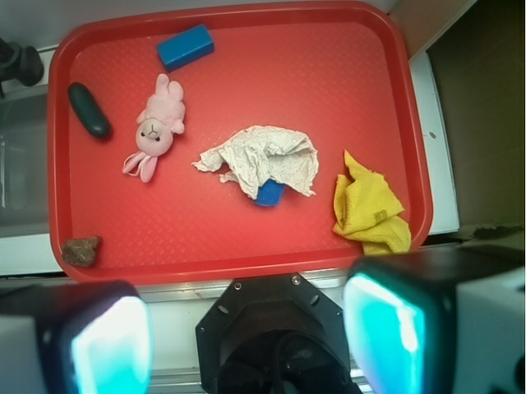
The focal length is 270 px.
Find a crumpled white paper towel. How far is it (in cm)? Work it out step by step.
Position in the image: (263, 160)
Edge pixels: (194, 166), (317, 159)
Apparent span = √((317 − 194)² + (166 − 159)²) = 123 px
Physical span ≈ 13.3 cm
Depth = focal length × physical span ÷ apparent span = 270 × 13.3 ÷ 123 = 29.2 cm
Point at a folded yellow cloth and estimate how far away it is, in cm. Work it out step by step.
Position in the image: (370, 210)
Edge pixels: (334, 202), (400, 202)
Apparent span = 400 − 334 = 66 px
Physical span ≈ 7.1 cm
Depth = focal length × physical span ÷ apparent span = 270 × 7.1 ÷ 66 = 29.0 cm
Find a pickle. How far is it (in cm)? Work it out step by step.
Position in the image: (89, 109)
Edge pixels: (78, 117), (98, 105)
Apparent span = √((98 − 78)² + (117 − 105)²) = 23 px
Physical span ≈ 2.6 cm
Depth = focal length × physical span ÷ apparent span = 270 × 2.6 ÷ 23 = 30.5 cm
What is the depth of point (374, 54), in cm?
31.3
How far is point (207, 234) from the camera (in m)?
0.298
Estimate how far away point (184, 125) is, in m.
0.298
